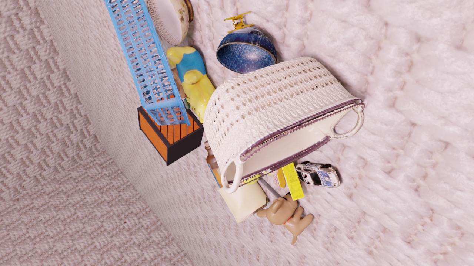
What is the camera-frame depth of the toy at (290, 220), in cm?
84.5
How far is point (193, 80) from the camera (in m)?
0.840
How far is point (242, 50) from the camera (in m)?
0.606
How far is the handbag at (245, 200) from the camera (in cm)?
99.0
